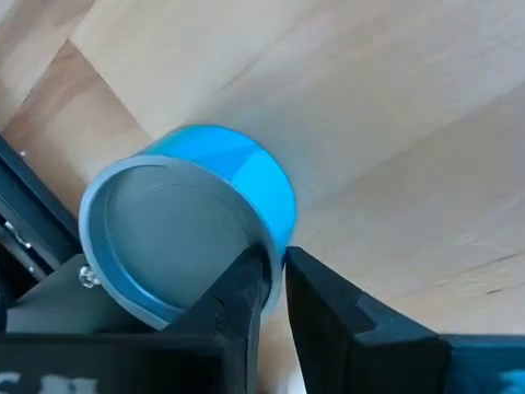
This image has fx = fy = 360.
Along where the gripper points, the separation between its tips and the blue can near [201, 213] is 0.8 centimetres.
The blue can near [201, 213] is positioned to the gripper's left.
